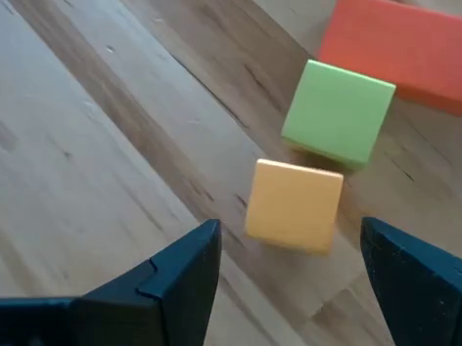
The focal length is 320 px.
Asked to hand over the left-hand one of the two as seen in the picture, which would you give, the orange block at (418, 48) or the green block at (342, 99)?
the green block
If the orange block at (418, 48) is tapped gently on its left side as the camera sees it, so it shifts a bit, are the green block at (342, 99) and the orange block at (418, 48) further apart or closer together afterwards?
further apart
